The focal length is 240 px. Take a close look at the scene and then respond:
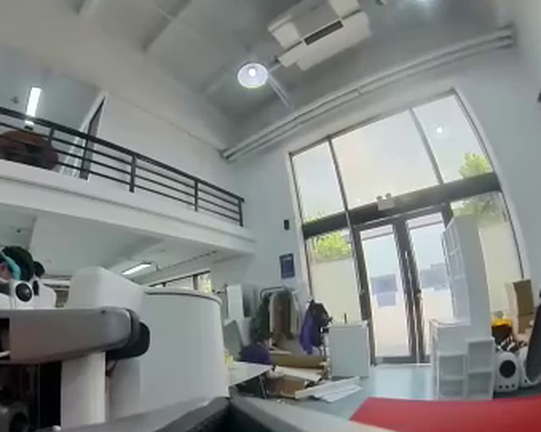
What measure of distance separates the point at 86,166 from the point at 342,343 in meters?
4.74

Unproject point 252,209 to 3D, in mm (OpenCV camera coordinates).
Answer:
(-357, -138, 5023)

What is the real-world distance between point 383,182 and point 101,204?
4462mm

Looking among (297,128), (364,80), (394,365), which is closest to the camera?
(394,365)

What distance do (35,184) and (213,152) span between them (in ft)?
11.12

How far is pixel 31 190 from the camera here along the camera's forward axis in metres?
2.01

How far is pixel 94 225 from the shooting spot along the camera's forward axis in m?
2.74

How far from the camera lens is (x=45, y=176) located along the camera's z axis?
7.038ft

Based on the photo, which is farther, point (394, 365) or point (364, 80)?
point (364, 80)

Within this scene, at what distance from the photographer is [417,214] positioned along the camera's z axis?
12.799 feet

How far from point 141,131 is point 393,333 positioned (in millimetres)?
5382

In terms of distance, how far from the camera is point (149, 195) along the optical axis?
136.31 inches

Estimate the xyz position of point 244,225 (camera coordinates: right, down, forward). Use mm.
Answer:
(-524, 190, 5003)

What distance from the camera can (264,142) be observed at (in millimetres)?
5003

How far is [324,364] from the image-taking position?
2.96 meters

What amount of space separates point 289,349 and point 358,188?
3086 millimetres

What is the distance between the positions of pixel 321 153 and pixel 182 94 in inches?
118.62

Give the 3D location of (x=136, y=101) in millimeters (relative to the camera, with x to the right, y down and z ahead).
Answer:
(-2241, -2126, 3789)

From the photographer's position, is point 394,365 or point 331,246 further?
point 331,246

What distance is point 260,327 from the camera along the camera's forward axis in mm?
3789

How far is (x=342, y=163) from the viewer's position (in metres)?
4.76

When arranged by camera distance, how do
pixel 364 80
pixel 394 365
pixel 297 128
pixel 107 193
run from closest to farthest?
1. pixel 107 193
2. pixel 394 365
3. pixel 364 80
4. pixel 297 128
